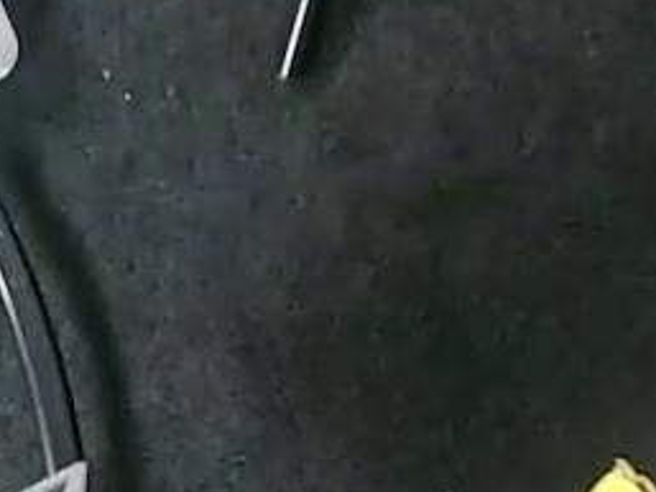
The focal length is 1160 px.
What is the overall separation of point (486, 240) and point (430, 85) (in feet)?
0.067

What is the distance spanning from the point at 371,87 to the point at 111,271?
1.64 inches

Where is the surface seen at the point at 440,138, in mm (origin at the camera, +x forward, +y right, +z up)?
(148, 14, 13)

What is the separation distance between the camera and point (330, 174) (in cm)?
15.0

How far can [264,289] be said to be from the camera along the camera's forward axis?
5.97 inches

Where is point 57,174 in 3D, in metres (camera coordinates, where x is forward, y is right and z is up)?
(0.156, -0.037, 0.010)

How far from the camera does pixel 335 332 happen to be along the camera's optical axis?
0.150m

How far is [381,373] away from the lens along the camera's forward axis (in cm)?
14.9

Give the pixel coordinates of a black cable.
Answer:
(44, 365)

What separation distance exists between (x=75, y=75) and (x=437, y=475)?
71 mm

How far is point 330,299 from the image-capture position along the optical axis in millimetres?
150

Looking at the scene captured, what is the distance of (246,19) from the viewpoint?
0.151 metres

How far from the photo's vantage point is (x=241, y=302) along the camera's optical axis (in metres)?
0.152

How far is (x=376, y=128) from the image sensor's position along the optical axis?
149 millimetres
